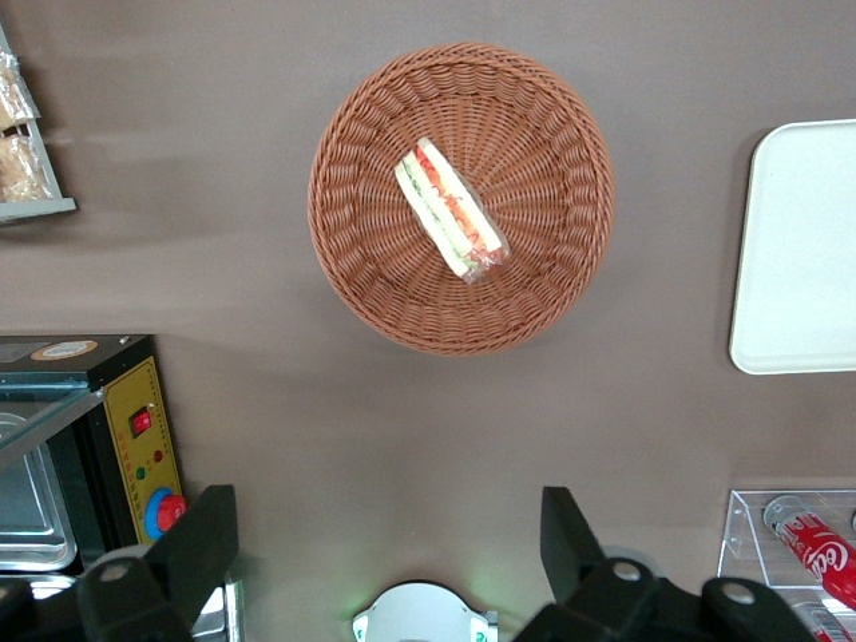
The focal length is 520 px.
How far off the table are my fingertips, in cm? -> approx. 42.5 cm
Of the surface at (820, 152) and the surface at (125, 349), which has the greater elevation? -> the surface at (125, 349)
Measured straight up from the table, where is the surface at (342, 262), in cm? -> approx. 4.3 cm
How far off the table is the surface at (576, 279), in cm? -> approx. 5.7 cm
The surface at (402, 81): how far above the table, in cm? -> approx. 4.5 cm
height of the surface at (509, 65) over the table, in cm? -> approx. 5.9 cm
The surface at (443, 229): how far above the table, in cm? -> approx. 10.3 cm
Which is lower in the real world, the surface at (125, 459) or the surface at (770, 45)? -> the surface at (770, 45)
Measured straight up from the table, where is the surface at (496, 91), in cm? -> approx. 2.2 cm
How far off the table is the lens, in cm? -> approx. 56.3 cm
